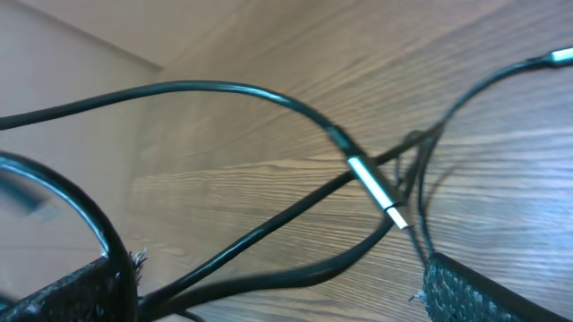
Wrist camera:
Tell me if the surface at (433, 300) is nearer to the camera than 20cm.
(1) Yes
(2) No
1
What's the camera's distance to the surface at (529, 24)?
(1) 12.3cm
(2) 45.0cm
(3) 23.6cm
(4) 85.8cm
3
Depth estimate for the surface at (200, 175), please.
(1) 59.5cm
(2) 37.1cm
1
What's the depth of the surface at (533, 135) in this frame?
(1) 53.0cm
(2) 21.7cm
(3) 33.9cm
2
Distance between the surface at (516, 258) and the surface at (433, 300) please
(1) 10.6cm
(2) 27.4cm
(3) 17.1cm
3
